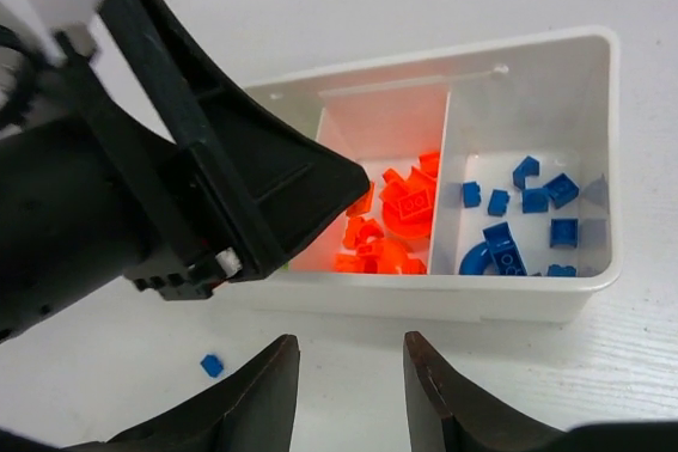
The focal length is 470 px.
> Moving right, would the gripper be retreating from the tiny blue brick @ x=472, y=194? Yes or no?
no
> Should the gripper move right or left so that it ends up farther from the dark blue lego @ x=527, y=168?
left
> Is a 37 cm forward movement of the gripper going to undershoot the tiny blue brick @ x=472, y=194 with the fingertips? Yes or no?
no
